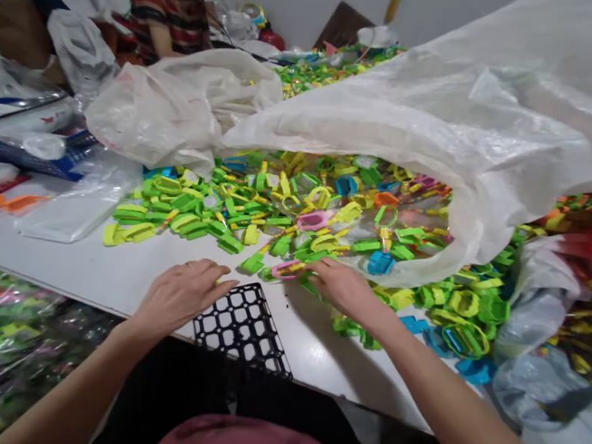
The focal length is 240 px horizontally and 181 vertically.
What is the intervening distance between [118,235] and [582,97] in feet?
2.754

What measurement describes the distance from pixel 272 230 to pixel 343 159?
0.871ft

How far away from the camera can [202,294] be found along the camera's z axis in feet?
0.919

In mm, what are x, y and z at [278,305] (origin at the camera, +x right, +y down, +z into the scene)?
(-31, 189, 406)

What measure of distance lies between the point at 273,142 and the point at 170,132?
0.681 feet

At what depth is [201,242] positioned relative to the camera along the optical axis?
478 millimetres

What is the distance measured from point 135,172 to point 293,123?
14.13 inches

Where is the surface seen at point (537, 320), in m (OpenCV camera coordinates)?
(0.383, 0.208, 0.389)

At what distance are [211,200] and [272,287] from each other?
0.279m

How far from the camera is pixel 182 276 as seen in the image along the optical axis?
0.286 metres

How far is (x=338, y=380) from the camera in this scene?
0.341 m

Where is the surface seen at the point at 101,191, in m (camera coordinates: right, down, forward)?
(-0.424, -0.089, 0.501)

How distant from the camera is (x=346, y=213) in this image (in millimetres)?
474

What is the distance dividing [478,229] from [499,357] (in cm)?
26.4

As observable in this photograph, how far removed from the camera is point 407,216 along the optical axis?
479 millimetres

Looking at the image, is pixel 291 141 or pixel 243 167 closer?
pixel 291 141

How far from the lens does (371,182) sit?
0.531 metres

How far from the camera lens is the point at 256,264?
0.454 meters

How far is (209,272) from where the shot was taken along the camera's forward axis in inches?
11.64
